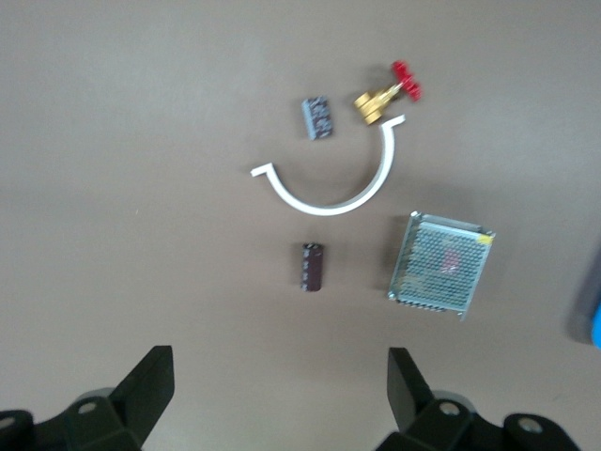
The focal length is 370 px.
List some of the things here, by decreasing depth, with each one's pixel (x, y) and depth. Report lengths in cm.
1. dark brown capacitor: [313, 253], 48.8 cm
2. metal mesh power supply: [440, 262], 47.7 cm
3. white curved plastic handle: [386, 129], 44.6 cm
4. brass valve: [372, 105], 43.9 cm

